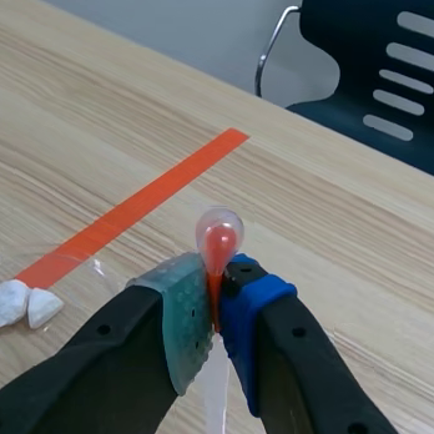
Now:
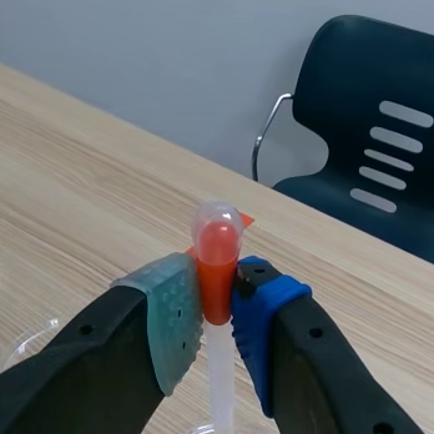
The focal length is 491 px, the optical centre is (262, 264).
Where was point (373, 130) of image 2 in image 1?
[390, 47]
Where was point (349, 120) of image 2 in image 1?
[363, 35]
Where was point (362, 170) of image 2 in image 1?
[376, 94]
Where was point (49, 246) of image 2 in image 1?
[5, 166]
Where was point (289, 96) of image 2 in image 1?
[296, 9]
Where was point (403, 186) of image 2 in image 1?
[421, 111]
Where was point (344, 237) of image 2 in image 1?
[354, 156]
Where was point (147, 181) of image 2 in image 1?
[125, 93]
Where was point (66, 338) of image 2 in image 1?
on the gripper
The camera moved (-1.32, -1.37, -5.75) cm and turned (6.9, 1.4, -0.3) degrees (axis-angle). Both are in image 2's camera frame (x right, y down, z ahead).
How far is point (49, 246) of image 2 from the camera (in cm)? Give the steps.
Same point in image 1: (5, 166)
Lens distortion: small
Without the rotation = (5, 166) rotated by (-6.9, -1.4, 0.3) degrees = (-6, 224)
Disparity in x = -6 − 49 = -55 px
Pixels from centre = -6 − 262 = -268 px
Depth = (focal length × move right − pixels from centre × move ahead) ÷ disparity = (491 × (-1.32) − (-268) × (-5.75)) ÷ (-55) = (-648.12 − 1541) ÷ (-55) = -2189.12 ÷ (-55) = 39.8 cm
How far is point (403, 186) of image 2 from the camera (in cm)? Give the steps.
Same point in image 1: (421, 111)
Lens distortion: small
Without the rotation = (421, 111) rotated by (-6.9, -1.4, 0.3) degrees = (404, 175)
Disparity in y = 175 − 186 = -11 px
Pixels from centre = 175 − 264 = -89 px
Depth = (focal length × move down − pixels from centre × move ahead) ÷ disparity = (491 × (-1.37) − (-89) × (-5.75)) ÷ (-11) = (-672.67 − 511.75) ÷ (-11) = -1184.42 ÷ (-11) = 107.7 cm
